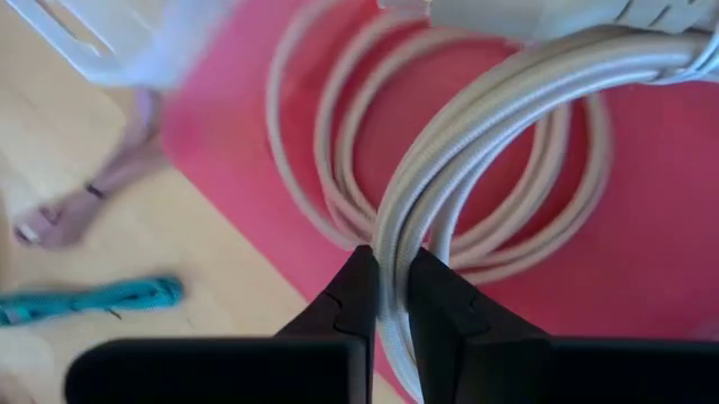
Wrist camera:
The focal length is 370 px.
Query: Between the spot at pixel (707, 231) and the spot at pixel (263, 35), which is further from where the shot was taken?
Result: The spot at pixel (263, 35)
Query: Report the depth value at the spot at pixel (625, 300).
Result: 17.8cm
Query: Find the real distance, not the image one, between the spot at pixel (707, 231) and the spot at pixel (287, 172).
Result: 20.9cm
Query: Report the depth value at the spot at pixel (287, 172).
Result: 21.2cm
